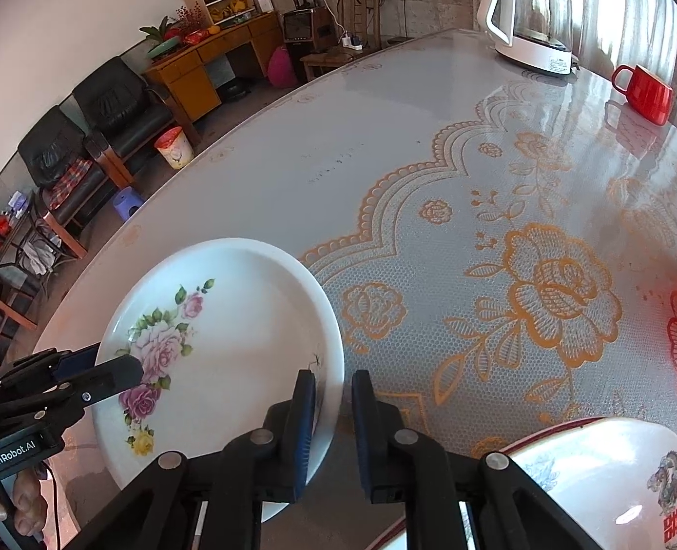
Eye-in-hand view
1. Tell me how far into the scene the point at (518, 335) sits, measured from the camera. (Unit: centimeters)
13.0 cm
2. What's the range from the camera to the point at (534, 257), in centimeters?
15.1 cm
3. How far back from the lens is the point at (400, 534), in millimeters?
65 mm
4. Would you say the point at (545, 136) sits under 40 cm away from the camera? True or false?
True
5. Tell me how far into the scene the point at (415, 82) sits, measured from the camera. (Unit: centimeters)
29.2 cm
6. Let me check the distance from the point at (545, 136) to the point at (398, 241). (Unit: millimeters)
201 mm
